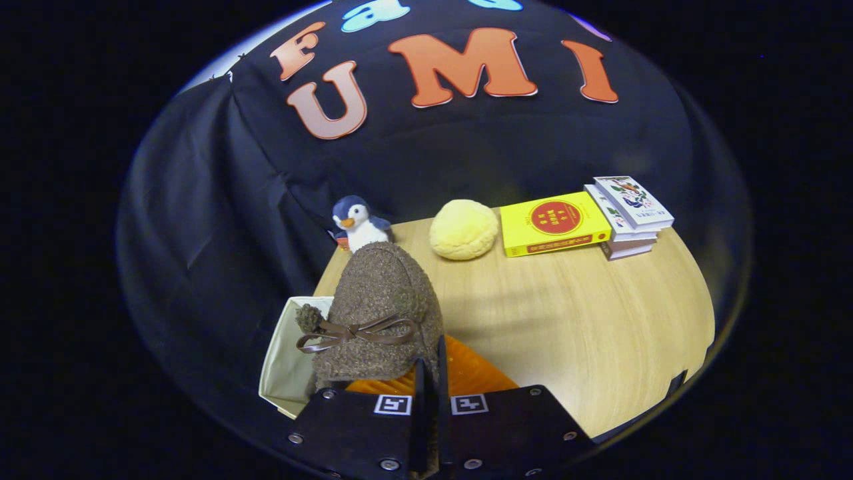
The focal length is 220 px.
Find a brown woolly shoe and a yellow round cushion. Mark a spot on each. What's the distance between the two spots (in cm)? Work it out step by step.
Brown woolly shoe: at (376, 314), depth ≈ 12.6 cm
Yellow round cushion: at (464, 229), depth ≈ 47.7 cm
Gap in the image plane ≈ 14.0 cm
Depth gap = 47.7 − 12.6 = 35.1 cm
Straight-line distance = √(gap in the image plane² + depth gap²) = √(14.0² + 35.1²) = 37.8 cm
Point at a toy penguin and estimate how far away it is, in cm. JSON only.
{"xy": [358, 223], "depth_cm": 54.5}
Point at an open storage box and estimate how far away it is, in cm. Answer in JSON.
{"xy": [283, 360], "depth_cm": 28.3}
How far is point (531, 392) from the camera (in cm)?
6.2
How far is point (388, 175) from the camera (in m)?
0.711
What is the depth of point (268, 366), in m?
0.246
